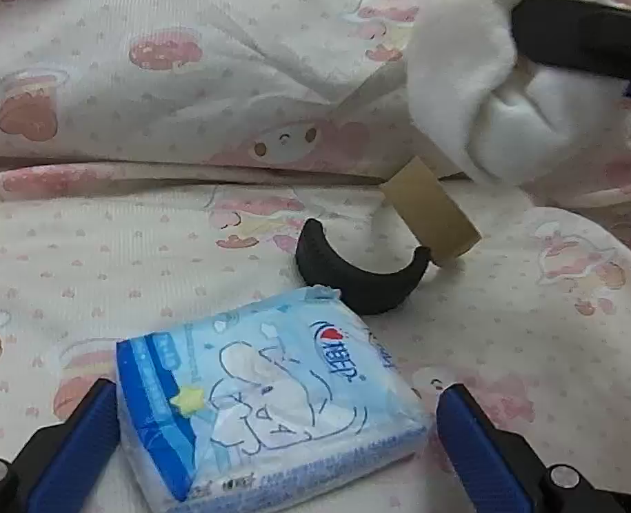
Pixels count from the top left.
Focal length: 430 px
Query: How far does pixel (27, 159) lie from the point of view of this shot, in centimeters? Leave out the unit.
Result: 15.1
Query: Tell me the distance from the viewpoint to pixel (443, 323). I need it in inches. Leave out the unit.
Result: 6.1
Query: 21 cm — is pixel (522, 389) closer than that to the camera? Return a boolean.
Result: true
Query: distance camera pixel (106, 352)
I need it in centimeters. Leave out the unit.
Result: 11.2
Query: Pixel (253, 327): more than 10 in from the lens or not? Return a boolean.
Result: false
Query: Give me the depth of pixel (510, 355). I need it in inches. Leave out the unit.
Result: 5.8
